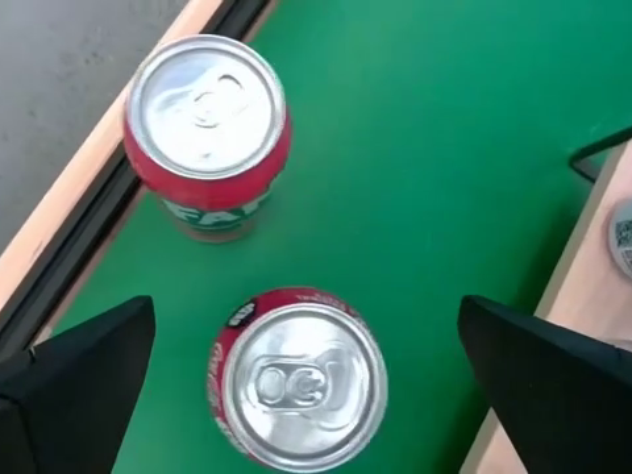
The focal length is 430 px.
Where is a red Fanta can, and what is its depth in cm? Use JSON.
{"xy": [206, 138], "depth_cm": 14.5}
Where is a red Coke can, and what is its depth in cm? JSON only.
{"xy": [296, 382], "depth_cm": 13.4}
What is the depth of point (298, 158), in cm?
27.5
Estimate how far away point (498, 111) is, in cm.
29.5
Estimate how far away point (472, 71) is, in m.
0.297
